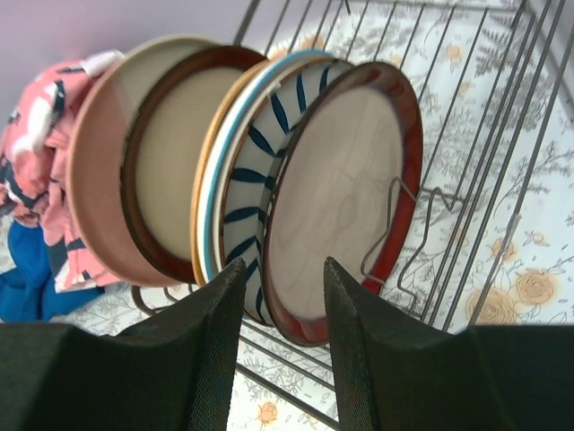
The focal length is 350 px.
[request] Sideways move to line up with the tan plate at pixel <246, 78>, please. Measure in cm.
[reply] left 2.3
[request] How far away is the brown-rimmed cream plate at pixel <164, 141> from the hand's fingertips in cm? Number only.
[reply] 15.0
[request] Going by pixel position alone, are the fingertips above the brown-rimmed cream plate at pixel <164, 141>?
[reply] no
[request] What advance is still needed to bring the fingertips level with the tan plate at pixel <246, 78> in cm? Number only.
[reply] 10.8
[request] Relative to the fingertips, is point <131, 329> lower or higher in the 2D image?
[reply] lower
